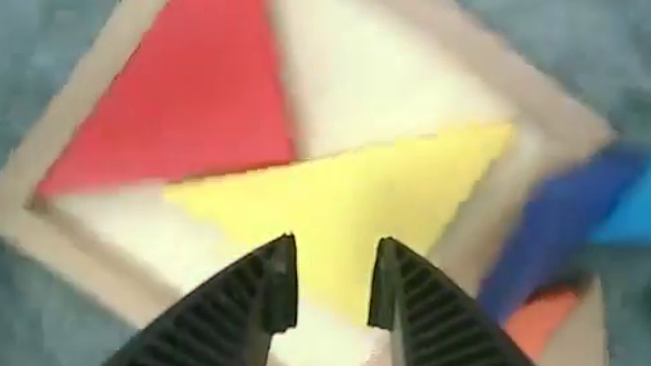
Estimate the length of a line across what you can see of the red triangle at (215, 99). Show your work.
Physical size ≈ 5.0 cm
Edges: (139, 46), (295, 154)
Apparent size = √((295 − 139)² + (154 − 46)²) = 190 px
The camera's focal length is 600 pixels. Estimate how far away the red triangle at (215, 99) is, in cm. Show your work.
Distance = focal length × physical size / apparent size = 600 × 5.0 / 190 = 15.8 cm
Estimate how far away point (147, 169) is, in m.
0.163
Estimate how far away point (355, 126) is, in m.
0.166
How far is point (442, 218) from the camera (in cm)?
16.6
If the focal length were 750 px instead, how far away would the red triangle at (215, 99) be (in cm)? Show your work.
Distance = focal length × physical size / apparent size = 750 × 5.0 / 190 = 19.7 cm
